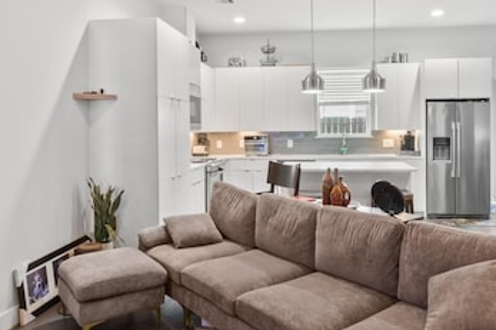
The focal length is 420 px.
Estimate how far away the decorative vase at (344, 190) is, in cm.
309.4
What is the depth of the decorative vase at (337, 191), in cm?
307.2
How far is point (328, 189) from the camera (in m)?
3.134
